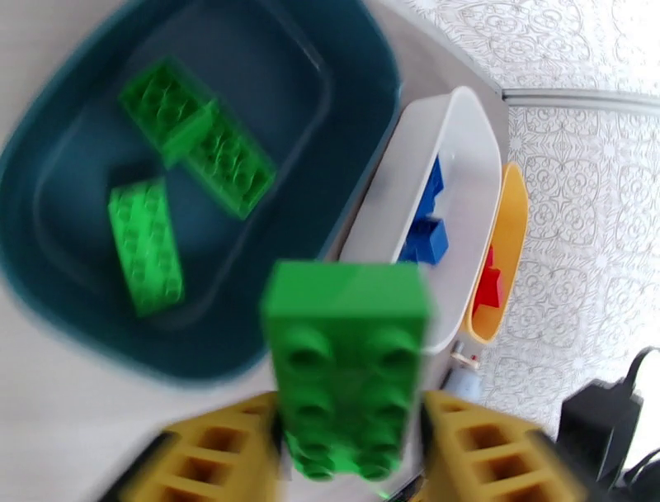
[INFO] TCP lateral offset to the teal bin at column 190, row 363: left 79 millimetres
[INFO] finger alignment to the green brick at column 346, row 347: left 1 millimetre, up 38 millimetres
